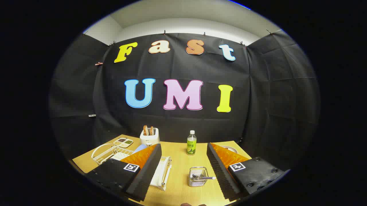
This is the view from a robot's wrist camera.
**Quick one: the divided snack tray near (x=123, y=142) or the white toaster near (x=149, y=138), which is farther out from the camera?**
It's the divided snack tray.

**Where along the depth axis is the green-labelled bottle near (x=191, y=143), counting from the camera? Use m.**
Approximately 0.540 m.

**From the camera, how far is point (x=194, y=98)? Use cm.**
80.9 cm, roughly.

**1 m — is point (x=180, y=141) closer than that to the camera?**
yes

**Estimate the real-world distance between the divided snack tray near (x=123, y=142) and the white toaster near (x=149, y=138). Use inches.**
Straight line: 13.2 in.

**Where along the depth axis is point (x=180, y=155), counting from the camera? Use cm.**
The camera is 56.1 cm from point (x=180, y=155).

